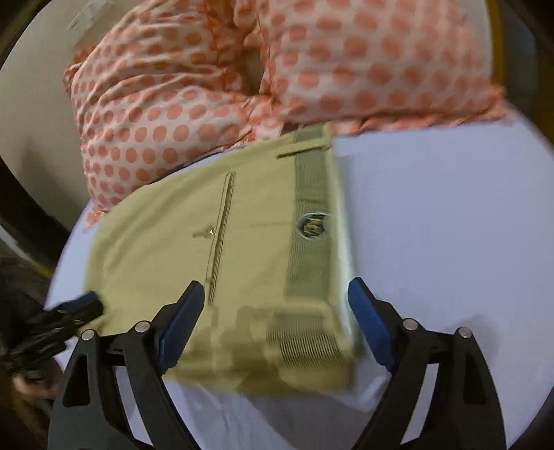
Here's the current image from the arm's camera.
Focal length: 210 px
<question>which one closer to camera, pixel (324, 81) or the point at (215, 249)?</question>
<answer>The point at (215, 249)</answer>
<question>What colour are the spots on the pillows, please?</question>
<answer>Orange-pink.</answer>
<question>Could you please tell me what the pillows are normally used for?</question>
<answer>Resting one's head.</answer>
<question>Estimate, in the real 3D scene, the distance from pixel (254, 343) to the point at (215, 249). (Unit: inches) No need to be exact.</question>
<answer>4 inches</answer>
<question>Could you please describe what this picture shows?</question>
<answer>A folded olive-green cloth item lies on a pale lilac sheet in front of spotted pillows, with black gripper fingers reaching in from the bottom.</answer>
